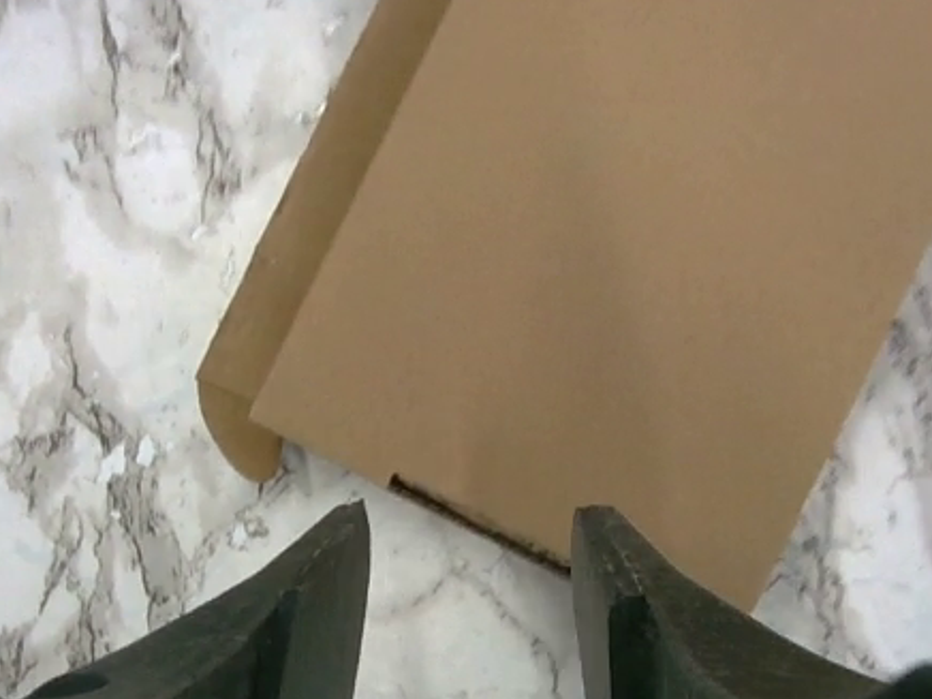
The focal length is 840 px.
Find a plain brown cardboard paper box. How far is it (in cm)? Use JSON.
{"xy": [597, 236], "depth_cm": 20.3}
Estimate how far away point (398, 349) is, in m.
0.207
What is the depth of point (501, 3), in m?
0.210
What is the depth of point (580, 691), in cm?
22.9
